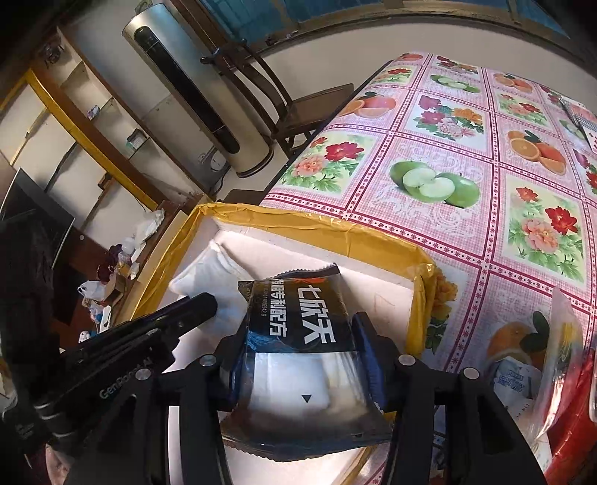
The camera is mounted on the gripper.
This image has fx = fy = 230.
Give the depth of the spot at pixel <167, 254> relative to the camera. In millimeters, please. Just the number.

212

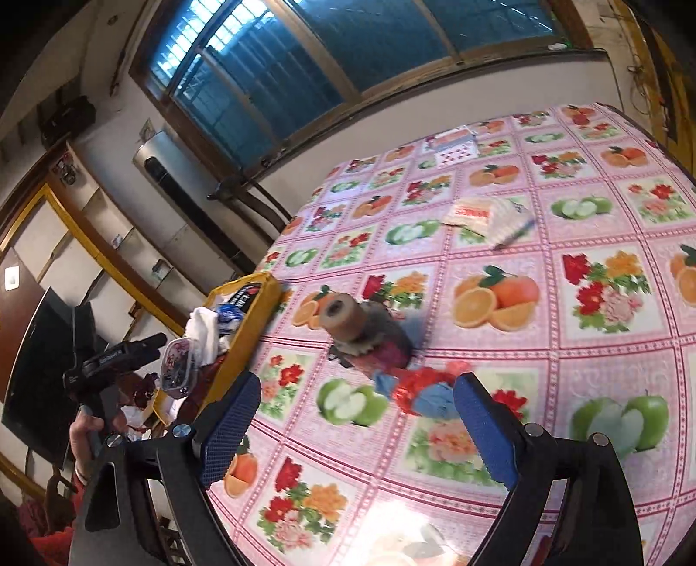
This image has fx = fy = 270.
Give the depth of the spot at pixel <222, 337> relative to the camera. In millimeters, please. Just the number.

377

